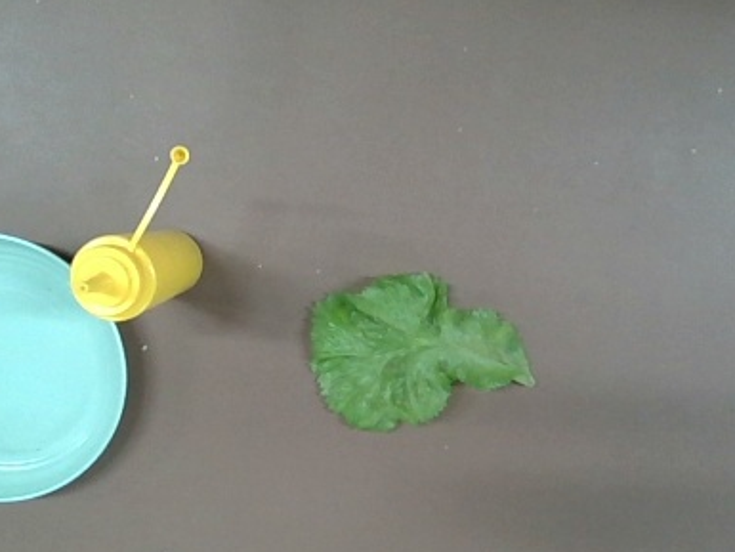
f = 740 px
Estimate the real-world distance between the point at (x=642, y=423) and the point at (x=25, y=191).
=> 49.3 centimeters
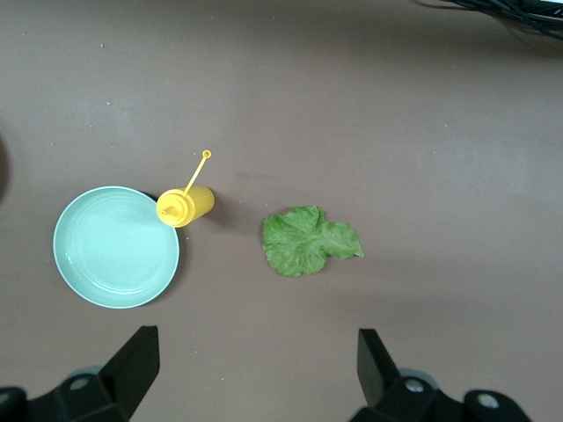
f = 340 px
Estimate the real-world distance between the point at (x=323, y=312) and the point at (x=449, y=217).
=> 26.7 centimeters
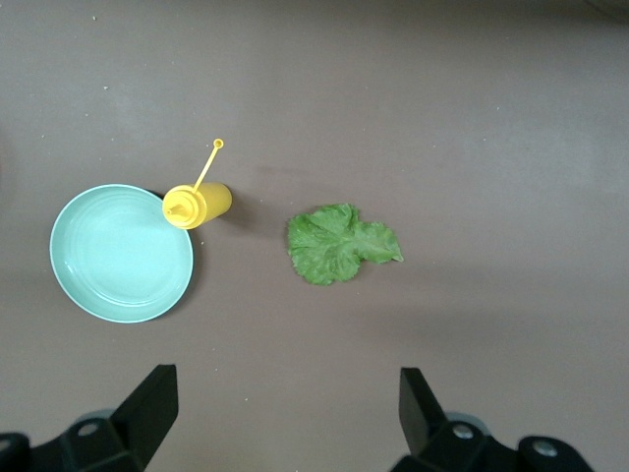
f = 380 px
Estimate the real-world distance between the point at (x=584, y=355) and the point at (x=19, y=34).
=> 93.9 centimeters
